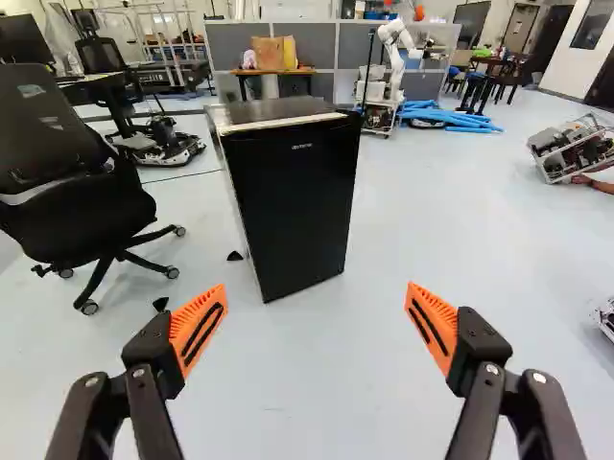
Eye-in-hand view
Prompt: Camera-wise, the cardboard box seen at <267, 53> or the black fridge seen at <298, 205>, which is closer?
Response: The black fridge

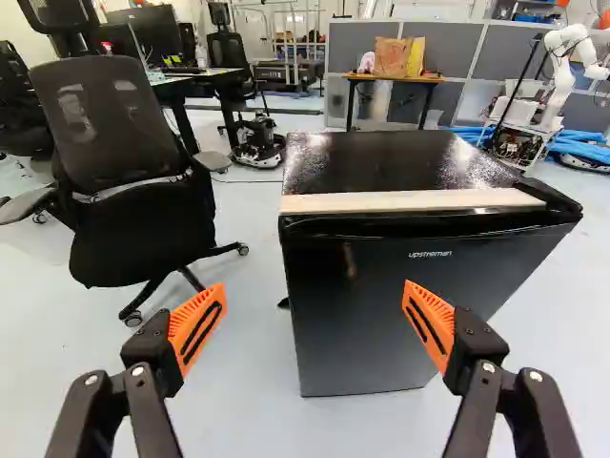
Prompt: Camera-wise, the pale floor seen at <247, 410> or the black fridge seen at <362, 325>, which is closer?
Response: The black fridge

